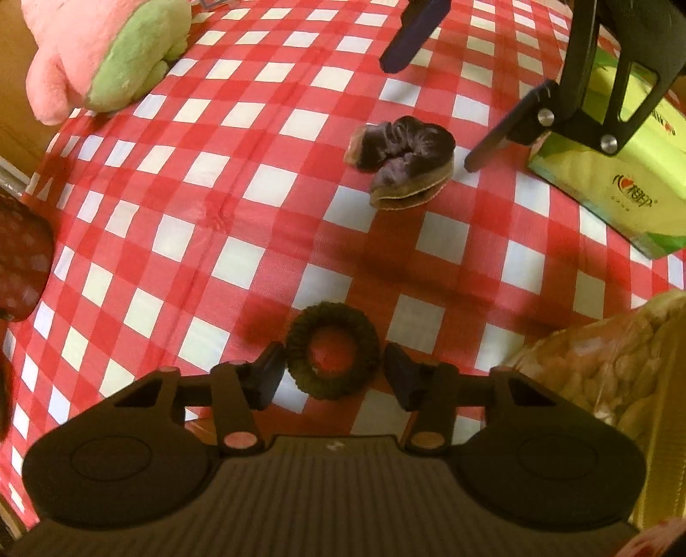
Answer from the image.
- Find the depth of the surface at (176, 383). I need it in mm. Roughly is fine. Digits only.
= 82
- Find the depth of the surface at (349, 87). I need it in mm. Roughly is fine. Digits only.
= 215
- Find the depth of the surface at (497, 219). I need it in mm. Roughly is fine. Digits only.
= 174
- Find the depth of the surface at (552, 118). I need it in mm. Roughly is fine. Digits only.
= 92
